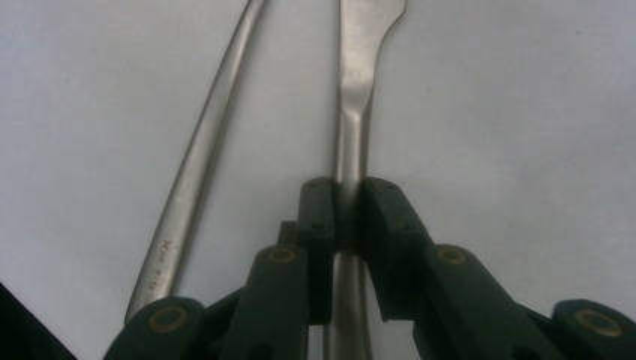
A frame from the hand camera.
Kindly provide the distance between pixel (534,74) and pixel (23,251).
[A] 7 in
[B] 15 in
A
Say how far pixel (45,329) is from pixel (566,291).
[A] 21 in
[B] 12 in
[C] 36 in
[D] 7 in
D
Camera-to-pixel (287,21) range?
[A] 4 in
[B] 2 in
A
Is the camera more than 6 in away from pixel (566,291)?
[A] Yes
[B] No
B
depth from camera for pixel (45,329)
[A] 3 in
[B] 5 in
B
